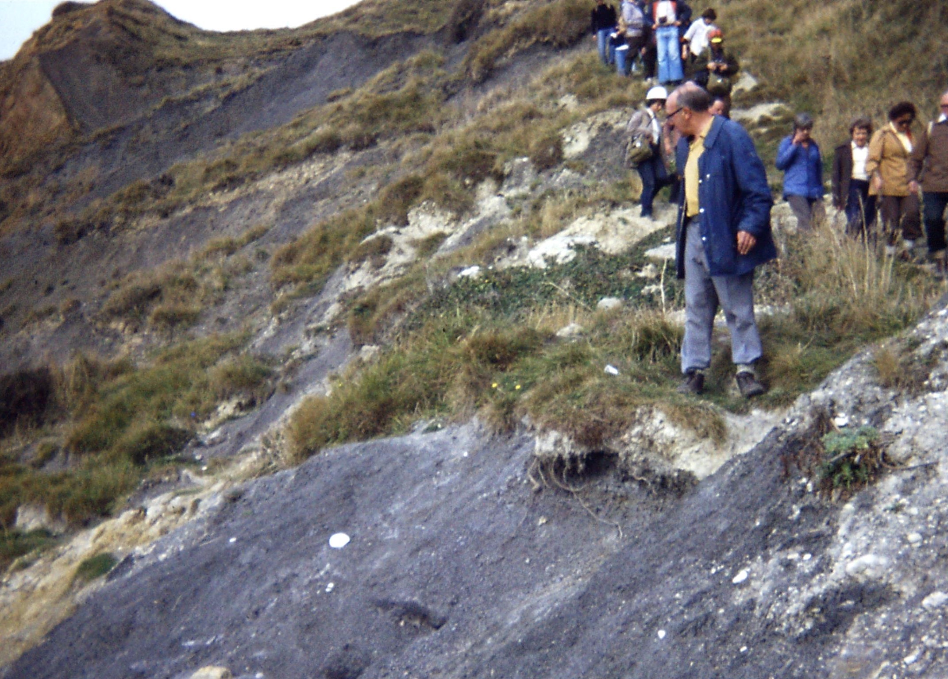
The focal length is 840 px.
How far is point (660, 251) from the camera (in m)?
8.781
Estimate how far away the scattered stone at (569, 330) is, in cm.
676.2
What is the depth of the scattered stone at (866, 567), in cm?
318.8
